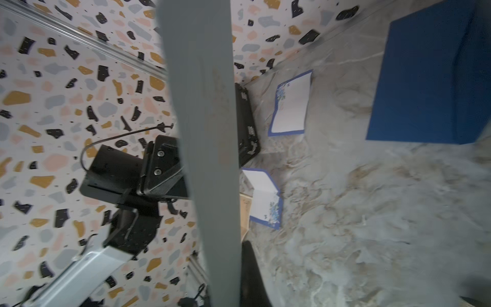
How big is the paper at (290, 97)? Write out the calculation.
Actual size ≈ 16.2 cm
Edges: (285, 134), (294, 77)
Size in pixels = √((294 − 285)² + (134 − 77)²) = 58 px
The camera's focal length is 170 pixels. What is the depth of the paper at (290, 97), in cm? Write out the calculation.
Depth = focal length × actual size ÷ size in pixels = 170 × 16.2 ÷ 58 = 47.5 cm
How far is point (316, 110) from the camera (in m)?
0.422
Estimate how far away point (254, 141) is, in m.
0.551
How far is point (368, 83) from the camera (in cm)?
33.9
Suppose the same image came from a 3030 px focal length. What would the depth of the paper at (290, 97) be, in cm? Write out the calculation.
Depth = focal length × actual size ÷ size in pixels = 3030 × 16.2 ÷ 58 = 846.3 cm
